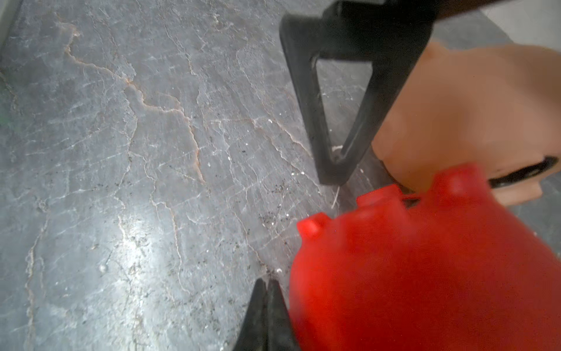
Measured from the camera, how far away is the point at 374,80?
0.09m

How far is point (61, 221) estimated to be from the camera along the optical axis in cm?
14.6

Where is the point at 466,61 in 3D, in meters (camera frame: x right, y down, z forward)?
(0.133, -0.072, 0.133)

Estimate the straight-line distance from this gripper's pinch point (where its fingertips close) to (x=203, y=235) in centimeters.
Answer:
7.8

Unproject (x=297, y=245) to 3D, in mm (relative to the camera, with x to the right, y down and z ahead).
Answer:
(22, 52, 157)

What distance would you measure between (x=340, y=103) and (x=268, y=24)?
0.15 metres

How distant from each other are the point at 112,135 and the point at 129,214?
7.5 centimetres

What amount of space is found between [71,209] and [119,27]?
0.692 ft

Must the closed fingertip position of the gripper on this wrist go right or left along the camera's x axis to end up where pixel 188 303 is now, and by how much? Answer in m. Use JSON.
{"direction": "left", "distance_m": 0.056}

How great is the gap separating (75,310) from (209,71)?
0.727 ft

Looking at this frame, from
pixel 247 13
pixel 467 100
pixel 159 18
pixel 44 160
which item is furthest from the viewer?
pixel 247 13

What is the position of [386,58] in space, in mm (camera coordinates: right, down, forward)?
(49, -47, 83)

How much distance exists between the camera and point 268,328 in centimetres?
6.7

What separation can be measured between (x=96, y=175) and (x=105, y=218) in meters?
0.04

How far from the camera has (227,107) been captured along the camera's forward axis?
8.07 inches

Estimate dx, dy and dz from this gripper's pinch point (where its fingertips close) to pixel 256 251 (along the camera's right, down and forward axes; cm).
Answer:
(-1.1, 0.4, 5.7)

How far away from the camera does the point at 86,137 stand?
175 millimetres

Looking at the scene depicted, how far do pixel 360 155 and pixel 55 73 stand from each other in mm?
295

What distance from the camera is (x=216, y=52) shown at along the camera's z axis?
237 millimetres

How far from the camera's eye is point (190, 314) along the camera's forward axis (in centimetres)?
13.2

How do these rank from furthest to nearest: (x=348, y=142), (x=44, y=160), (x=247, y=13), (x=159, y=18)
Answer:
(x=247, y=13) > (x=159, y=18) > (x=44, y=160) > (x=348, y=142)

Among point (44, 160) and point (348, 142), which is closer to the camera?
point (348, 142)

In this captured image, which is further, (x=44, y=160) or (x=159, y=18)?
(x=159, y=18)

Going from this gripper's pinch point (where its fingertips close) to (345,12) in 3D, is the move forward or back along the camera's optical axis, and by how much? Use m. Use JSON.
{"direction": "back", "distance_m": 0.017}

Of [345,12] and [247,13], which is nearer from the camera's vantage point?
[345,12]

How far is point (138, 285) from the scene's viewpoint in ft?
0.44

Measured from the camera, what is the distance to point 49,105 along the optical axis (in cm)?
18.3
